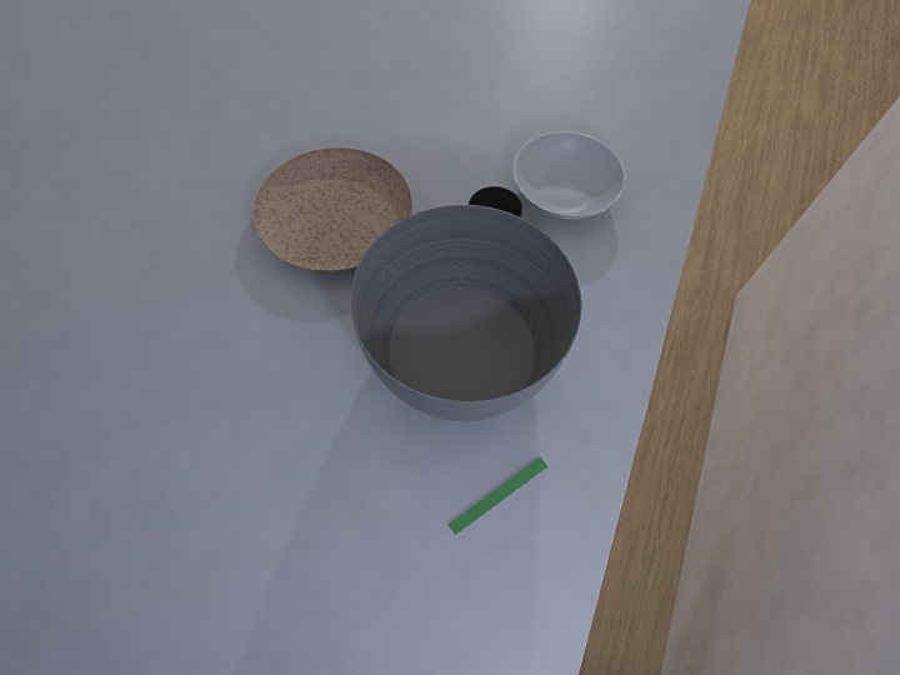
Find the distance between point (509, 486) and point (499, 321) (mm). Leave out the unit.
178

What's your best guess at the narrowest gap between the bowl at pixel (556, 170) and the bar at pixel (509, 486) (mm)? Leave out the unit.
279

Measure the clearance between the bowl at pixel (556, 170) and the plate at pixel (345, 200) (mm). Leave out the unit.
124

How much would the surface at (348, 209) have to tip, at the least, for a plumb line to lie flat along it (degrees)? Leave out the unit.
90

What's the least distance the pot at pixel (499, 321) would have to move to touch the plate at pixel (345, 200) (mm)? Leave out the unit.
53

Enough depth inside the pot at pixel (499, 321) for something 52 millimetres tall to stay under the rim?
yes

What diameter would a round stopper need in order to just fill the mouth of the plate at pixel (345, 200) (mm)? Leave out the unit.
183

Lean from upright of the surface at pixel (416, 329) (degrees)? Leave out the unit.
90

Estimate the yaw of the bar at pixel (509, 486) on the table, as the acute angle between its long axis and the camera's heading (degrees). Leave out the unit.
52

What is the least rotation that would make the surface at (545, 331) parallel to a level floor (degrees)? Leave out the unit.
68

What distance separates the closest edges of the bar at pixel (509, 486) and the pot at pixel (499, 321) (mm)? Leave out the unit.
55

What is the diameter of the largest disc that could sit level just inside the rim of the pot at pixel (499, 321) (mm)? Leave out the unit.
205

